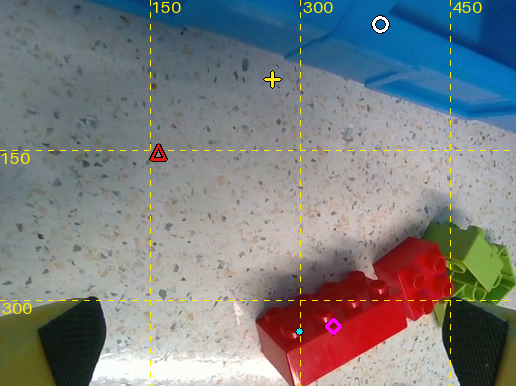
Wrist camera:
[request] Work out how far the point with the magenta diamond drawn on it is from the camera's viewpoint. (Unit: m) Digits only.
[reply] 0.153
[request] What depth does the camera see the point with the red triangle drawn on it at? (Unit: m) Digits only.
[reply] 0.147
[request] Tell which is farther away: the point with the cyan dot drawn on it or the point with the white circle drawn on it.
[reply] point with the cyan dot drawn on it
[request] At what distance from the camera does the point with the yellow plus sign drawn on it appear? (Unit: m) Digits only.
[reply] 0.164
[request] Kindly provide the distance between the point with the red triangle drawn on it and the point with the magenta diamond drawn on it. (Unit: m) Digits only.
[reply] 0.104
